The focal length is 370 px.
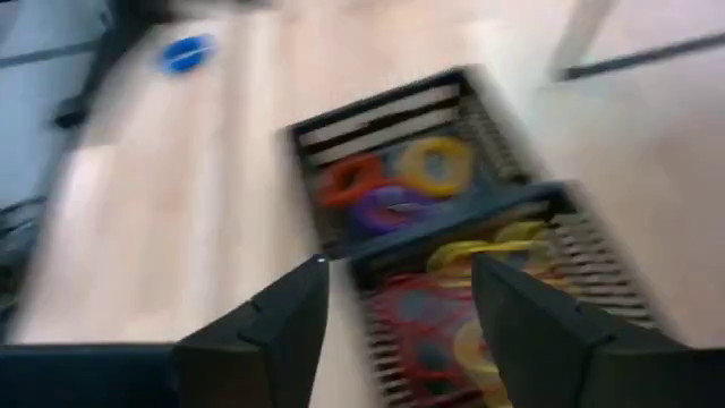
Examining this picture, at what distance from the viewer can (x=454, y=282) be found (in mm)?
257

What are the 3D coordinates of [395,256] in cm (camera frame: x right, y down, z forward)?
(2.0, 3.3, 23.6)

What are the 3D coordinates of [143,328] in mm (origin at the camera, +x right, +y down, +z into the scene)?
(-172, 95, 282)

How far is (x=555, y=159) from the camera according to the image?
0.962 ft

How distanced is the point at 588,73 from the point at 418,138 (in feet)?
0.541

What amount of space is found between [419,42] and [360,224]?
21.1cm

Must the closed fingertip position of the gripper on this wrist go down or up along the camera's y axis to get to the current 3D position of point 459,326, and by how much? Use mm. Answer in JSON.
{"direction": "down", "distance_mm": 63}

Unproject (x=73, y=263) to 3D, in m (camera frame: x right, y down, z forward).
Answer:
(-0.254, 0.050, 0.316)

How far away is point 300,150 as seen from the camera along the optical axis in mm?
286

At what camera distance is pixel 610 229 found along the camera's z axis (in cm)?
26.4

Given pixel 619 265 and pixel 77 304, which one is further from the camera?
pixel 77 304

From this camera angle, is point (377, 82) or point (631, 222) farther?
point (377, 82)

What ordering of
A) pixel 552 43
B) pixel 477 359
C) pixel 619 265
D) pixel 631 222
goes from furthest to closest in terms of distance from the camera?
pixel 552 43 → pixel 631 222 → pixel 477 359 → pixel 619 265

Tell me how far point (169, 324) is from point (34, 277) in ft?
0.473

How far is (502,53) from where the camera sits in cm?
34.6

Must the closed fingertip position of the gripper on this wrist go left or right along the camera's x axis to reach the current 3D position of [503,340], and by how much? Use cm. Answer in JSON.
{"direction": "right", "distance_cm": 2.2}

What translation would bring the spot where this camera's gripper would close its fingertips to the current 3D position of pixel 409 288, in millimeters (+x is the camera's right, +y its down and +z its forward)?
(22, 41, 153)

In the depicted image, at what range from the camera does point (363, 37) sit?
0.380m

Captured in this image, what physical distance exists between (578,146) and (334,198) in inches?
7.91

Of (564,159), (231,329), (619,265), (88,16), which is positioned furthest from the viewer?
(88,16)

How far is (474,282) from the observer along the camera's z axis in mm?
104

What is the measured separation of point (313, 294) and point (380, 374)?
15.6 cm

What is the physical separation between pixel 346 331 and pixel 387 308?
0.113 feet

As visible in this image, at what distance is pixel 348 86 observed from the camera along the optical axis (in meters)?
0.356

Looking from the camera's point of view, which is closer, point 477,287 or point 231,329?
point 231,329

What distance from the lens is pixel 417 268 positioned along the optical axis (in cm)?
25.9

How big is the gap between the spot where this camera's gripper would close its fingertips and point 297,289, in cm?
3.9
